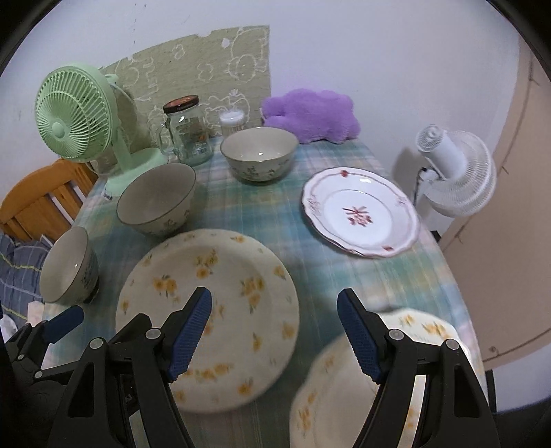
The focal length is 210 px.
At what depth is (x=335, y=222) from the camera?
292 mm

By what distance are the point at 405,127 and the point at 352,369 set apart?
2.232 feet

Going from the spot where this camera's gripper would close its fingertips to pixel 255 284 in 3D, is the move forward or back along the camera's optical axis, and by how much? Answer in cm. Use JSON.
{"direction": "forward", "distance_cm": 9.4}

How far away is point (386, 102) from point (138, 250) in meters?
0.684

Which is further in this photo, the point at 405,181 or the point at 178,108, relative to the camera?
the point at 405,181

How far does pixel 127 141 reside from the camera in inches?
16.79

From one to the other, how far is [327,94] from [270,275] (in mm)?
421

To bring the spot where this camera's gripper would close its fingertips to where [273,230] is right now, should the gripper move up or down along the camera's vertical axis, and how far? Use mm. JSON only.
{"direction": "up", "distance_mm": 44}

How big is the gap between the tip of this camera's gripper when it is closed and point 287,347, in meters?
0.075

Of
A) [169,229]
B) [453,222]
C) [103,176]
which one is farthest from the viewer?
[453,222]

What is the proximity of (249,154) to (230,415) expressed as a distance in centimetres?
38.5

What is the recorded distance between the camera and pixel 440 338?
154 millimetres

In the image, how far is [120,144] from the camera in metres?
0.343

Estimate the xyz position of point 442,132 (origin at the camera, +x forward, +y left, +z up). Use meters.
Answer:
(0.357, -0.423, 0.260)

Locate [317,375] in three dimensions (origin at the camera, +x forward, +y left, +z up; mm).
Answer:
(146, -36, -116)

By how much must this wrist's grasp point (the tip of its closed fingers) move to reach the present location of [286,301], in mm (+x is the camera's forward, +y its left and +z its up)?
(68, -11, -27)

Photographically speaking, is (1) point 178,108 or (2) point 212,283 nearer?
(2) point 212,283

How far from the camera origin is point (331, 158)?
1.329 ft

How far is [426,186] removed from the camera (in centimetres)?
50.5

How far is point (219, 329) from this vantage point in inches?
8.12

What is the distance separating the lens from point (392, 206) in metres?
0.298

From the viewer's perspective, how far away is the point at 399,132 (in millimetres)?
530

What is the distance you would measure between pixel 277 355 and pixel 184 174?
0.871ft

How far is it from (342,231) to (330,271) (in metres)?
0.062

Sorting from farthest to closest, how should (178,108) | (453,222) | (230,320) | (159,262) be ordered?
1. (453,222)
2. (178,108)
3. (159,262)
4. (230,320)

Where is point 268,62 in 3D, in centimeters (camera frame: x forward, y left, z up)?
(36.0, 1.2, 38.9)

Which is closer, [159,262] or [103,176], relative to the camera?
[159,262]
